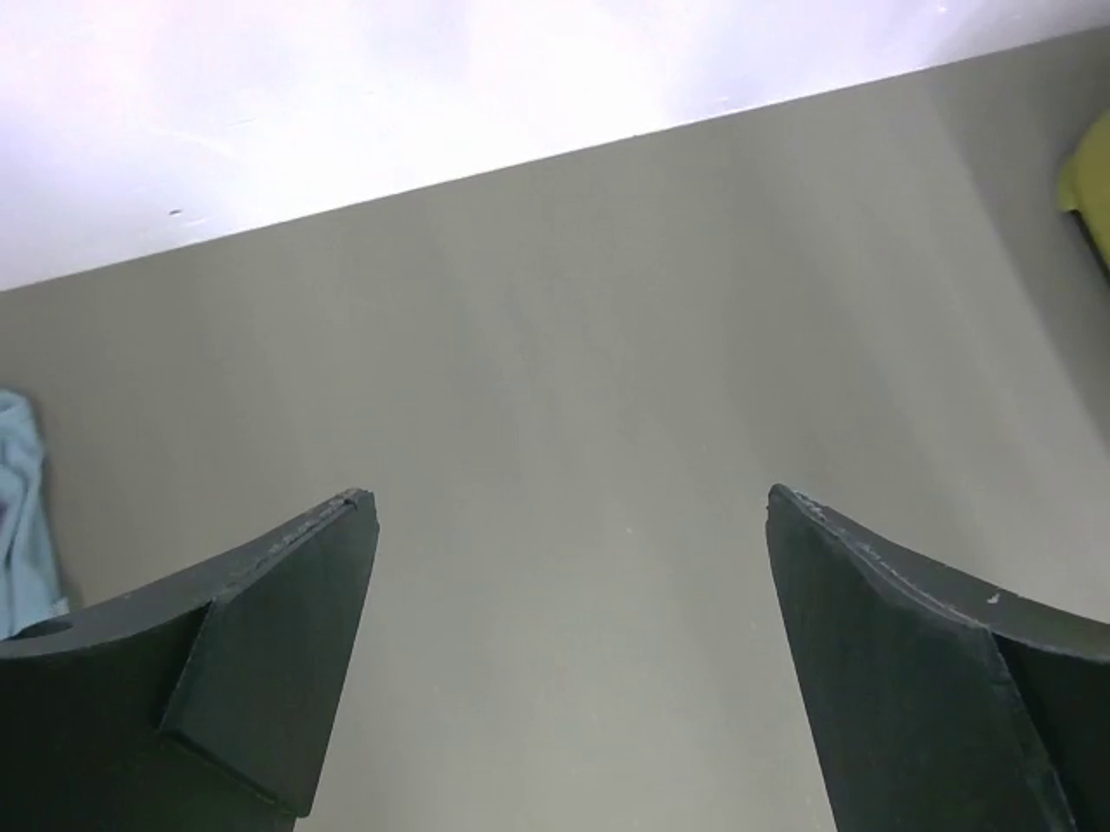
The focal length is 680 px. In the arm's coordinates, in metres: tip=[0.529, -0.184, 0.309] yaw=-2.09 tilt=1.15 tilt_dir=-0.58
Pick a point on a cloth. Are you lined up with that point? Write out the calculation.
Cloth: pixel (32, 598)
Going straight down, the gripper lands at: (516, 572)
Offset right in the picture ≈ -0.259 m
Offset up in the picture ≈ -0.018 m
Picture right, in the arm's axes = (cos(yaw), sin(yaw)) = (cos(-2.09), sin(-2.09)) = (-0.496, -0.868)
Picture up, in the arm's axes = (-sin(yaw), cos(yaw)) = (0.868, -0.496)
Move = offset right · picture right + offset up · picture up = -0.259 · (-0.496, -0.868) + (-0.018) · (0.868, -0.496) = (0.113, 0.234) m
Target = tip + move = (0.529, -0.184) + (0.113, 0.234) = (0.642, 0.050) m
Distance to move = √(0.113² + 0.234²) = 0.260 m
Lined up (within 0.02 m)? 0.260 ≥ 0.02, so no
